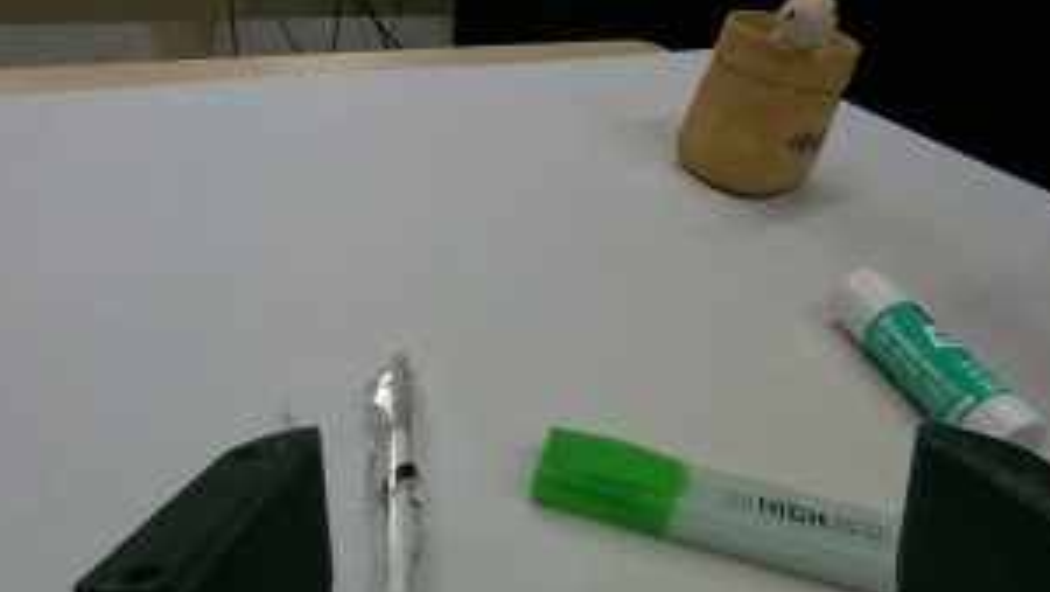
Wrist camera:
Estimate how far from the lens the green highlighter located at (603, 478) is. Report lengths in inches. 8.2 in.
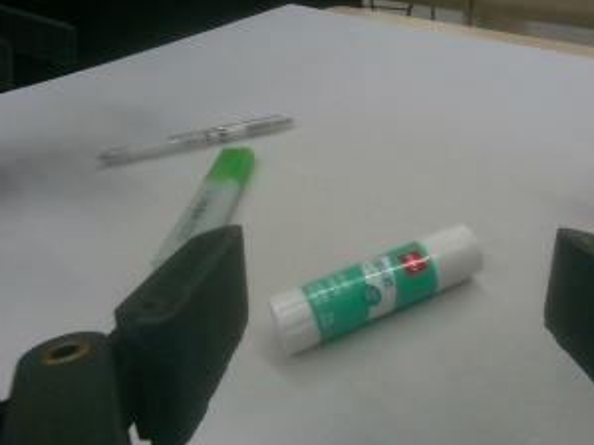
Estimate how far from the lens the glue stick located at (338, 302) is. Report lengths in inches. 7.0 in.
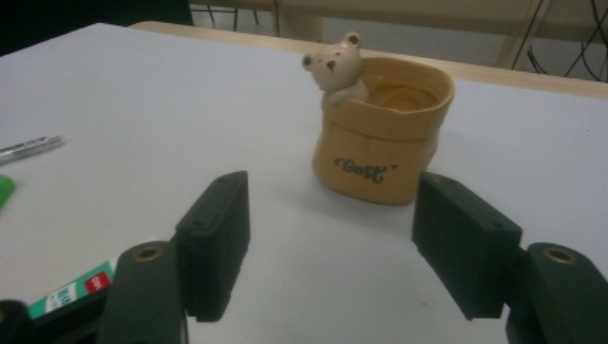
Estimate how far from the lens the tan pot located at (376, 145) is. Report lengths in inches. 7.1 in.
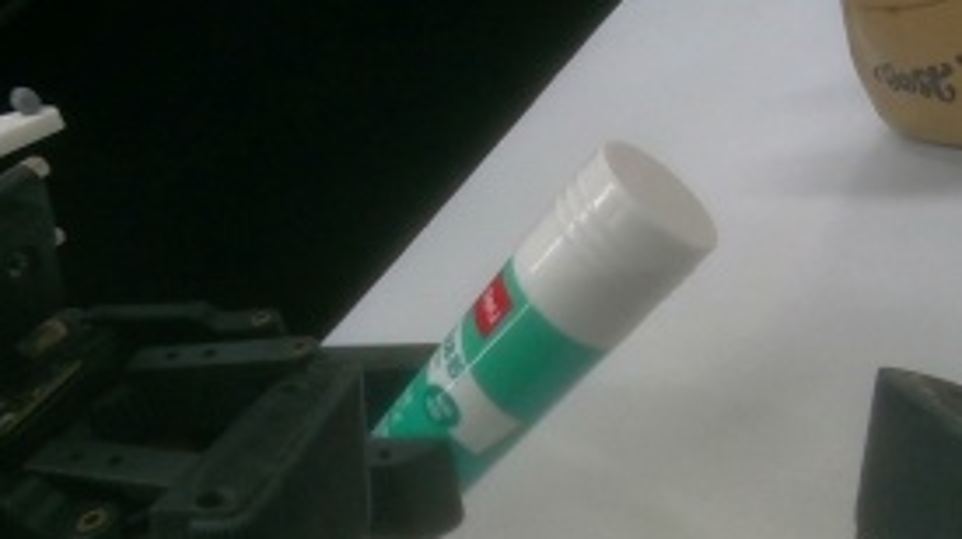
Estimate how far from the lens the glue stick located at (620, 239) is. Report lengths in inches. 4.8 in.
